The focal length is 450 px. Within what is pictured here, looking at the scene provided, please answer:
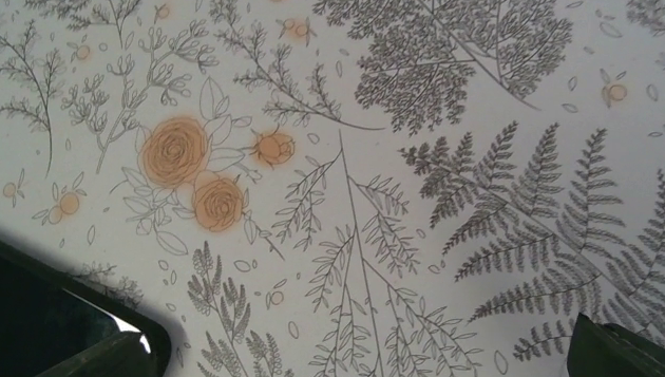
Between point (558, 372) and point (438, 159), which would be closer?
point (558, 372)

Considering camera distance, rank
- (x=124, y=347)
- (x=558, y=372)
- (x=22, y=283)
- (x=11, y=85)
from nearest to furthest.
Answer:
(x=124, y=347)
(x=558, y=372)
(x=22, y=283)
(x=11, y=85)

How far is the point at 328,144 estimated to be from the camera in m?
0.224

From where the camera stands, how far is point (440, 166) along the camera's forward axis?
207mm

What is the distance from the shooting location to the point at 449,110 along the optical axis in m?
0.213

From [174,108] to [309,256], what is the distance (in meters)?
0.114

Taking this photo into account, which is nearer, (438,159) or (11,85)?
(438,159)

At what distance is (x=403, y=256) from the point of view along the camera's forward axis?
201 mm

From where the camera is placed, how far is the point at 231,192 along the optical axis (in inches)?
9.08

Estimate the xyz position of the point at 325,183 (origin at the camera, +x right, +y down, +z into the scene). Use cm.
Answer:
(-0.3, -0.2, 21.9)

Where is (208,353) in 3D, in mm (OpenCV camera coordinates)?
(-57, 76, 212)

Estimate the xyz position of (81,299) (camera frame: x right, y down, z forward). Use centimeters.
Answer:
(-12.0, 5.3, 22.3)

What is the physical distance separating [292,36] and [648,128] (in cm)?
17.8

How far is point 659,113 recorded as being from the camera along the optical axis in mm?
189

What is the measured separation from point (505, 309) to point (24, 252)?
24.7cm

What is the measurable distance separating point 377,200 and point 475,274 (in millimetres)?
55

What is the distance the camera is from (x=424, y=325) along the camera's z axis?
0.191 metres

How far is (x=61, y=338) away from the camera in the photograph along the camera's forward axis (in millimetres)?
220

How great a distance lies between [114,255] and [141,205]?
0.028 metres

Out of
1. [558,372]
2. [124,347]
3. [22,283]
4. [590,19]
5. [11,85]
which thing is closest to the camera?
[124,347]

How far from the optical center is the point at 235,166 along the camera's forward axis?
0.768 ft

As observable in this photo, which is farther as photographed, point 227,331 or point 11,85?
point 11,85
